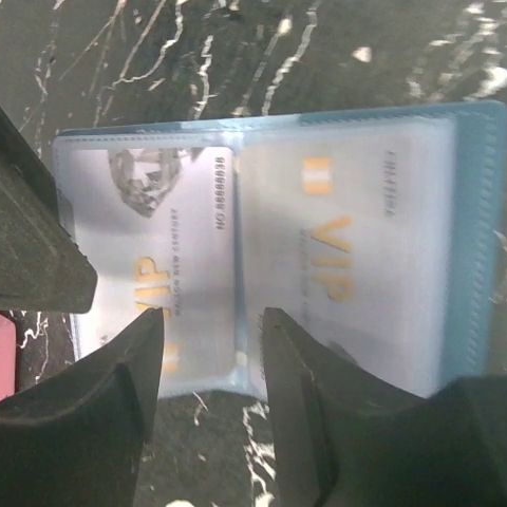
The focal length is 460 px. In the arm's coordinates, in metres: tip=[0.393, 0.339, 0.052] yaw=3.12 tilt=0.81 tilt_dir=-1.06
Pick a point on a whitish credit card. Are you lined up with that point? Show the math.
Whitish credit card: pixel (150, 195)
Spot straight below the gripper: (221, 297)
Offset right in the picture: about -0.024 m
Offset up in the picture: about 0.036 m
Picture right, in the arm's axes = (cos(yaw), sin(yaw)) = (cos(3.12), sin(3.12)) = (-1.000, 0.022)
Picture up, in the arm's axes = (-sin(yaw), cos(yaw)) = (-0.022, -1.000)
Move = offset right * picture right + offset up * picture up = -0.024 * (-1.000, 0.022) + 0.036 * (-0.022, -1.000) = (0.023, -0.037) m
Target = tip + move = (0.393, 0.339) + (0.023, -0.037) = (0.416, 0.302) m
Distance to move = sqrt(0.023^2 + (-0.037)^2) = 0.044 m
Lined up (within 0.02 m)? 0.044 >= 0.02, so no
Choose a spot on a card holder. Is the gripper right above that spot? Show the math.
Card holder: pixel (315, 213)
Spot straight below the gripper: (221, 297)
Offset right in the picture: about 0.034 m
Offset up in the picture: about 0.033 m
Picture right, in the arm's axes = (cos(yaw), sin(yaw)) = (cos(3.12), sin(3.12)) = (-1.000, 0.022)
Picture up, in the arm's axes = (-sin(yaw), cos(yaw)) = (-0.022, -1.000)
Move = offset right * picture right + offset up * picture up = 0.034 * (-1.000, 0.022) + 0.033 * (-0.022, -1.000) = (-0.035, -0.032) m
Target = tip + move = (0.393, 0.339) + (-0.035, -0.032) = (0.358, 0.307) m
Distance to move = sqrt((-0.035)^2 + (-0.032)^2) = 0.047 m
Lined up (within 0.02 m)? 0.047 >= 0.02, so no
